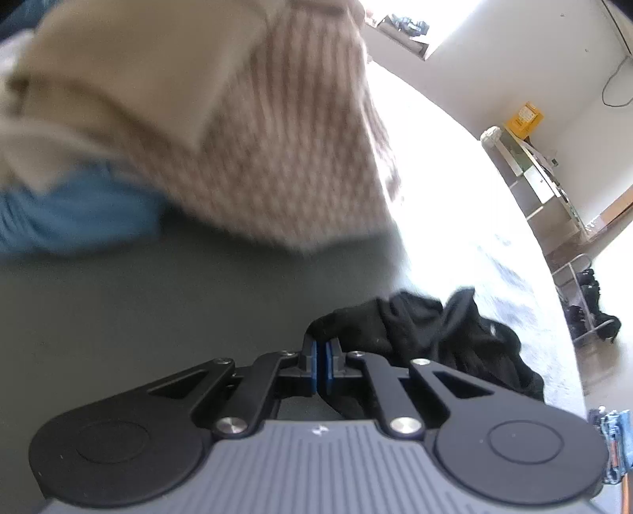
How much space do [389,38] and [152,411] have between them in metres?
2.05

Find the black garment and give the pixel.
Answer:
(435, 328)

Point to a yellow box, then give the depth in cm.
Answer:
(524, 118), 145.0 cm

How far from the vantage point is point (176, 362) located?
162mm

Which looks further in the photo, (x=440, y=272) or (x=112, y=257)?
(x=440, y=272)

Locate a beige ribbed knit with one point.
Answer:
[285, 150]

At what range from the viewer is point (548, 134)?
1502mm

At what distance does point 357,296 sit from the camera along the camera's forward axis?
26.3 cm

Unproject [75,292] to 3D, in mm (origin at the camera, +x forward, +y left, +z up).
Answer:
(144, 161, -14)

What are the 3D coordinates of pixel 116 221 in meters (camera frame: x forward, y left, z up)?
(0.166, 0.140, 0.035)

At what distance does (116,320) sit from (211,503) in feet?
0.53

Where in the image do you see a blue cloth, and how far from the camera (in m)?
[71, 213], 0.140 m

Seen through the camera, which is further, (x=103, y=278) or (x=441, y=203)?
(x=441, y=203)

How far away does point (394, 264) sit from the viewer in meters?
0.32

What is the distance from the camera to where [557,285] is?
137.4cm

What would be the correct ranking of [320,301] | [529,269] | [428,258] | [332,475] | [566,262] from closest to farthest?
[332,475]
[320,301]
[428,258]
[529,269]
[566,262]

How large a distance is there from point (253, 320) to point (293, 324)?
3.1 cm

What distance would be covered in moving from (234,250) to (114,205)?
0.328 ft

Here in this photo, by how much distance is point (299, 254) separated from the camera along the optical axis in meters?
0.25

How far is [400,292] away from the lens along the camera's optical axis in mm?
290

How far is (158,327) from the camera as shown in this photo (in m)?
0.17
